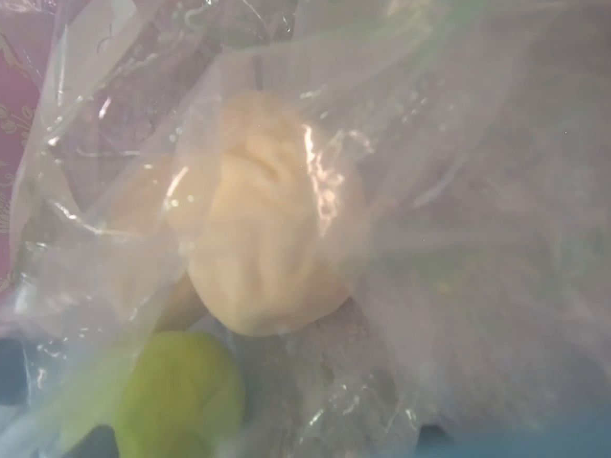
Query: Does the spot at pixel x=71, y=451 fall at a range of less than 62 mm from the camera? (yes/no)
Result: no
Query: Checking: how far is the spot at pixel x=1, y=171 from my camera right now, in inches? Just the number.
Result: 20.1
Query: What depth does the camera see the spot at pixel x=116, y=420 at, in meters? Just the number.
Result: 0.127
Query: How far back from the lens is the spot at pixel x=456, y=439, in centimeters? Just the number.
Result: 10.3
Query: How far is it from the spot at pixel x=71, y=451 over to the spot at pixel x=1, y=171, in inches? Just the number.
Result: 21.9
